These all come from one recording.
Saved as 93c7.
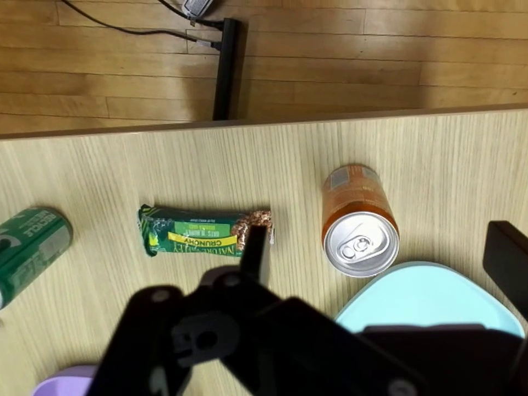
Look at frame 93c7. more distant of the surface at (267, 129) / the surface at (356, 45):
surface at (356, 45)
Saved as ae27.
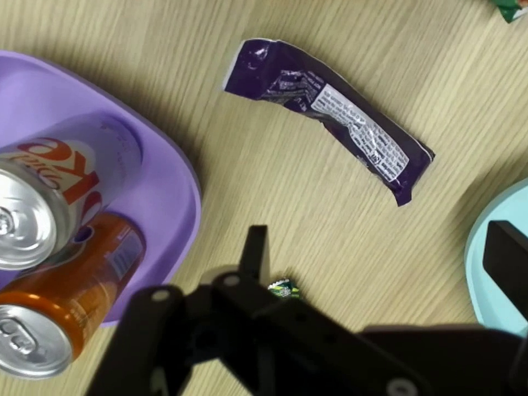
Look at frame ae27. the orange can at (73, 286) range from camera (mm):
244
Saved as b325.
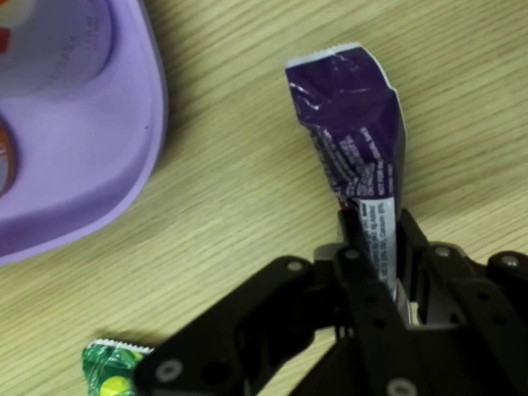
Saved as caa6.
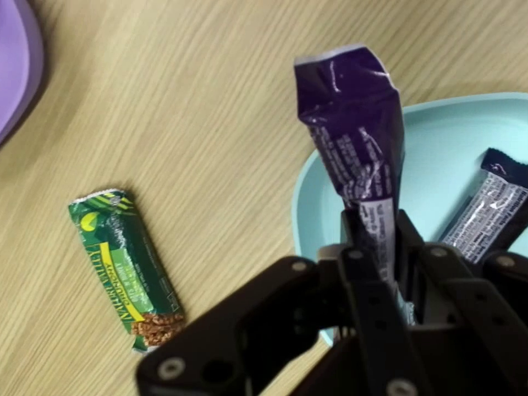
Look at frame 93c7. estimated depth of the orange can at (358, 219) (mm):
280
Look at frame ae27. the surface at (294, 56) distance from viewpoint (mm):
229
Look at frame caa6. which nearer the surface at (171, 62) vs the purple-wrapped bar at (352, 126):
purple-wrapped bar at (352, 126)
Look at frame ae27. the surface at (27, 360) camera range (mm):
238
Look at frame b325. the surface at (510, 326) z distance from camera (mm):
81
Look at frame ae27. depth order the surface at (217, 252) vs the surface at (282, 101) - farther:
surface at (217, 252)
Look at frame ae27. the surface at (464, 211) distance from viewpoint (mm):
280
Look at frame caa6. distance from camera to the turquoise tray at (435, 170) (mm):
250
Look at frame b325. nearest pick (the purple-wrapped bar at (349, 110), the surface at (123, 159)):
purple-wrapped bar at (349, 110)
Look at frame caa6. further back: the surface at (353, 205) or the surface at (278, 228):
surface at (278, 228)
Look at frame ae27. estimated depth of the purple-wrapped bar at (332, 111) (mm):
232
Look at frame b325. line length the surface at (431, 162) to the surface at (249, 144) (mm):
82
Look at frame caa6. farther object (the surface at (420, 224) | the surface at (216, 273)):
surface at (216, 273)
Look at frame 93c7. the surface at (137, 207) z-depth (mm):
417
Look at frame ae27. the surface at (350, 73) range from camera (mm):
252
